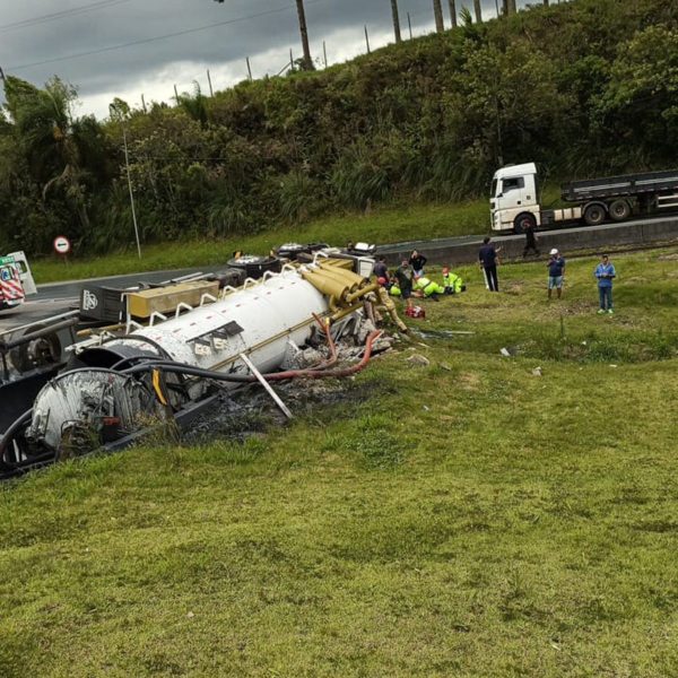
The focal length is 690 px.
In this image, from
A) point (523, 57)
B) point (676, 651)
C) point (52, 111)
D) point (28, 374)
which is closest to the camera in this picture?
point (676, 651)

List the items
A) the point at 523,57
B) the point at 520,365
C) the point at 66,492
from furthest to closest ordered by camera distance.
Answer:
the point at 523,57 → the point at 520,365 → the point at 66,492

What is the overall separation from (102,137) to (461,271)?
28.0m

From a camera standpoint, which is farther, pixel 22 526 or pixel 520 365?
pixel 520 365

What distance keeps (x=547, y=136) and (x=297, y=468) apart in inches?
1216

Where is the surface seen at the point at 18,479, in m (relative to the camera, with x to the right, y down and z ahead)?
(-3.42, 1.50, 7.38)

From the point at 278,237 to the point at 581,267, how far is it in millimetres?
19097

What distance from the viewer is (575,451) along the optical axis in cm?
814

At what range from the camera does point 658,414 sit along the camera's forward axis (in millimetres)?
9242

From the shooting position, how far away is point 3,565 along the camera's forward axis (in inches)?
213

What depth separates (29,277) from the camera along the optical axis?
24.5 metres

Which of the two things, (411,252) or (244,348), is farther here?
(411,252)

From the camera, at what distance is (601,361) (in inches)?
494

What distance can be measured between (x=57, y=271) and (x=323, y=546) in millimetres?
35398

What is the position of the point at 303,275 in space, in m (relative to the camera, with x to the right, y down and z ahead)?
(-0.70, -1.25, 13.51)

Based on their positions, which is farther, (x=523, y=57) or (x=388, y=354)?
(x=523, y=57)

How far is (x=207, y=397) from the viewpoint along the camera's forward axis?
948cm

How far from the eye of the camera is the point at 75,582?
5.08 metres

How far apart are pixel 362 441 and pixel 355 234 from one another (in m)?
25.4

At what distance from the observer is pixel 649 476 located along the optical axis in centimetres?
712

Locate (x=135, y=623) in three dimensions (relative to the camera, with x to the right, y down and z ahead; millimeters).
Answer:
(-1335, 1860, 4520)

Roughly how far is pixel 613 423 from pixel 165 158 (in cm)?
3460

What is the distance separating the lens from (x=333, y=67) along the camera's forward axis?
1710 inches
